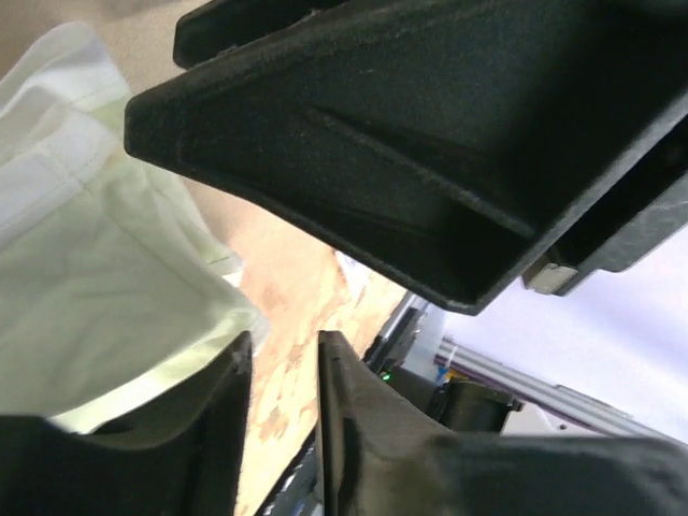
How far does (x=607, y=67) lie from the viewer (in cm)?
7.4

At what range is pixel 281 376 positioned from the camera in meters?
0.301

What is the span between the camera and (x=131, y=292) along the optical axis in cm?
14.2

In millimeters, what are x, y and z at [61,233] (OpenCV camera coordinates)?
(-79, -7, 124)

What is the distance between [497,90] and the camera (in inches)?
3.13

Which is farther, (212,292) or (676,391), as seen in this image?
(676,391)

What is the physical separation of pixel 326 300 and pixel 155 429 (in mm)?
252

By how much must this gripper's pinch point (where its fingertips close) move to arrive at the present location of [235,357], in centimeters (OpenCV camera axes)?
(-1.2, -0.1, -3.0)

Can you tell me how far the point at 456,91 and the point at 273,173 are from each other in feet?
0.125

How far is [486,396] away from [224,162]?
1.340 ft

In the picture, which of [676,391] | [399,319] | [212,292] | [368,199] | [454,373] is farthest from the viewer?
[454,373]

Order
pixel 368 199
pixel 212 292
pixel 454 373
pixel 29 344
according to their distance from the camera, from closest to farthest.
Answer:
1. pixel 368 199
2. pixel 29 344
3. pixel 212 292
4. pixel 454 373

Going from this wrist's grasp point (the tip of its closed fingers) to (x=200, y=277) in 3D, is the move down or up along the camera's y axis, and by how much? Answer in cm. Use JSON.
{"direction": "up", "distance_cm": 2.0}

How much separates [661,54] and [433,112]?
33 millimetres

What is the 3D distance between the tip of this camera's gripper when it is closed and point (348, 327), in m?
0.245

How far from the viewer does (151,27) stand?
130mm

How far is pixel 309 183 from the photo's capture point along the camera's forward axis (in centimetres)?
9.6

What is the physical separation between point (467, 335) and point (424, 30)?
0.783 metres

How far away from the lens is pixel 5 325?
0.381ft

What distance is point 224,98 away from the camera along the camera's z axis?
82mm

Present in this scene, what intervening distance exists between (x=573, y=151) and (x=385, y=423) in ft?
0.183

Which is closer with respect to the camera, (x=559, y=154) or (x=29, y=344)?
(x=559, y=154)

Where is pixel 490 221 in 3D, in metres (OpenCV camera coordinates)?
(0.030, -0.007, 0.096)

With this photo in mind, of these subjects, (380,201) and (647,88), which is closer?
(647,88)

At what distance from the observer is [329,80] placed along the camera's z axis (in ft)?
0.261

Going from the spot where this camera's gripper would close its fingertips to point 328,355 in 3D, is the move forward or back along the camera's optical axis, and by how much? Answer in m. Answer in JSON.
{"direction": "back", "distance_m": 0.029}

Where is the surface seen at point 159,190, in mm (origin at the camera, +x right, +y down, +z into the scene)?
(-62, -23, 153)
